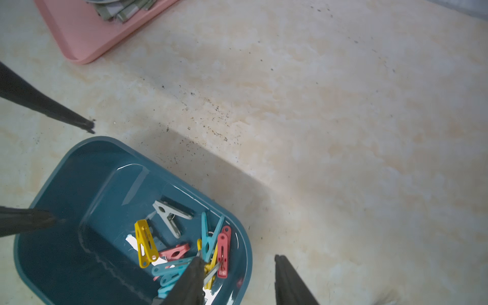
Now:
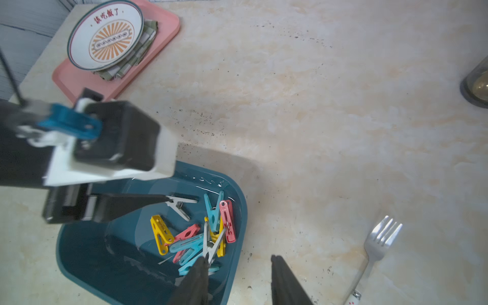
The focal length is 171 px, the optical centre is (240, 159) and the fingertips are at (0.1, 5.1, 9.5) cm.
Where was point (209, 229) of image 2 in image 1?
[200, 258]
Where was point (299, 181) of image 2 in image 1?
[311, 228]
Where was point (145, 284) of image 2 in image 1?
[118, 296]
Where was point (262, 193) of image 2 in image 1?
[267, 229]
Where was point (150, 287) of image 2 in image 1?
[123, 301]
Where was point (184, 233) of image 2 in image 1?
[171, 253]
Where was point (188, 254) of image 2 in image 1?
[172, 278]
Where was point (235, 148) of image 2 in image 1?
[248, 166]
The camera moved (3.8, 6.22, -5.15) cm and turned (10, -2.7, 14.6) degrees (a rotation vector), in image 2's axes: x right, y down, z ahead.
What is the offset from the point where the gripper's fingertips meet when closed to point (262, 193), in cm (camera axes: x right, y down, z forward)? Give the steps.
Same point in image 1: (267, 229)
Lens distortion: small
With the camera's turn undone = (267, 229) rotated by (-10, 2.7, -14.6) degrees = (301, 256)
Parallax in y = 256 − 193 = 63 px
Pixels from centre = 256 − 159 = 97 px
Depth = (focal length × move down − pixels from centre × move ahead) ÷ parallax = (171 × 6.22 − 97 × (-5.15)) ÷ 63 = (1063.62 − (-499.55)) ÷ 63 = 1563.17 ÷ 63 = 24.8 cm
Right of the camera ≈ 3.1 cm
Down from the camera ≈ 4.5 cm
From the fingertips = (right, down, depth) − fingertips = (3.1, 4.5, 24.8) − (0.1, 5.1, 9.5) = (3.0, -0.6, 15.3) cm
Between the fingers? no
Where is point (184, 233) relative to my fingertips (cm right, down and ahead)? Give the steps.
Same point in image 1: (171, 253)
Lens distortion: small
With the camera's turn undone = (171, 253) rotated by (-10, 2.7, -14.6) degrees = (204, 310)
Parallax in y = 310 − 233 = 77 px
Pixels from centre = 310 − 159 = 151 px
Depth = (focal length × move down − pixels from centre × move ahead) ÷ parallax = (171 × 6.22 − 151 × (-5.15)) ÷ 77 = (1063.62 − (-777.65)) ÷ 77 = 1841.27 ÷ 77 = 23.9 cm
Right of the camera ≈ -7.8 cm
Down from the camera ≈ 9.6 cm
From the fingertips = (right, down, depth) − fingertips = (-7.8, 9.6, 23.9) − (0.1, 5.1, 9.5) = (-7.9, 4.5, 14.4) cm
Between the fingers? no
